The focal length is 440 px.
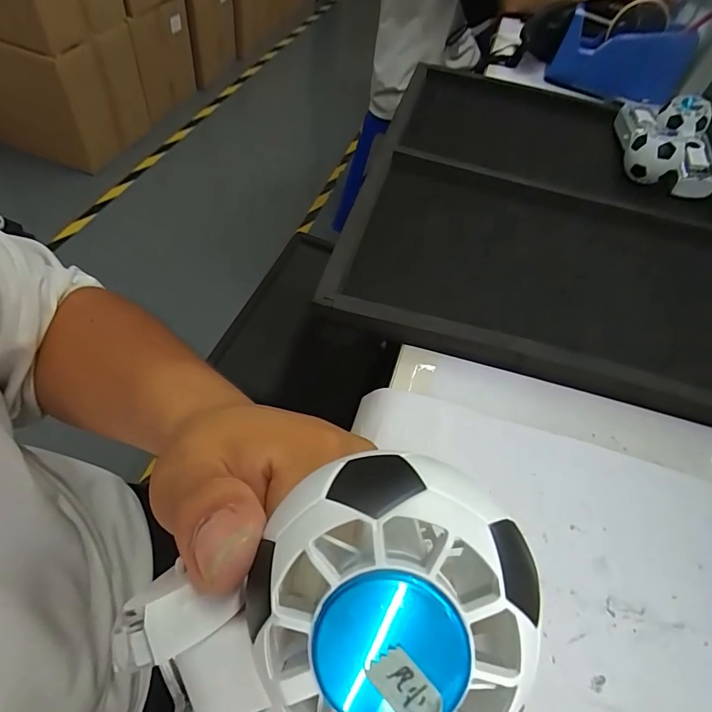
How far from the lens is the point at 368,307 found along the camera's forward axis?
374mm

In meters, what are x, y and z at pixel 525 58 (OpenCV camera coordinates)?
(0.327, -0.575, 0.884)

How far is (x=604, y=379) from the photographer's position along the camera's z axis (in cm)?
36.9

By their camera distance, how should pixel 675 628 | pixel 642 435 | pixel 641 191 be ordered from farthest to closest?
pixel 641 191 → pixel 642 435 → pixel 675 628

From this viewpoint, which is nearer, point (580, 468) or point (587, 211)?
point (580, 468)

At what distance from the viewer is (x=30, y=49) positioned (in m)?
1.290

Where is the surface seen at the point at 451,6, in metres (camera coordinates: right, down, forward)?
(0.279, -1.028, 1.344)

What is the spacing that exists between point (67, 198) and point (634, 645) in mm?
1904

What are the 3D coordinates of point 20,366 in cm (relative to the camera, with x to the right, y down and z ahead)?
(-21.4, 0.8, 27.0)

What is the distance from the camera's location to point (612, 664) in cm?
25.5

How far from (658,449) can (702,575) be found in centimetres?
9.4

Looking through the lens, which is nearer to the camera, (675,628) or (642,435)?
(675,628)

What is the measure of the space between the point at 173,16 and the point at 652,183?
5.859ft

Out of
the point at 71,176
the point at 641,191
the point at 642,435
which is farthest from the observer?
the point at 71,176

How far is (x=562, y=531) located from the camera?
30.0 cm

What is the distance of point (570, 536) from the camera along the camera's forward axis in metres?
0.299

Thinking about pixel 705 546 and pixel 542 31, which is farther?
pixel 542 31

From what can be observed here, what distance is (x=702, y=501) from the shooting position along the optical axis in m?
0.331

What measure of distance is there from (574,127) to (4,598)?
0.853 metres

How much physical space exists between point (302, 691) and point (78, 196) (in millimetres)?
1879

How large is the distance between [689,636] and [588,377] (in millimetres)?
186

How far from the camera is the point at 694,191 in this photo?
0.589m

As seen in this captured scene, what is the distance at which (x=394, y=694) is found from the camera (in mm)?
73
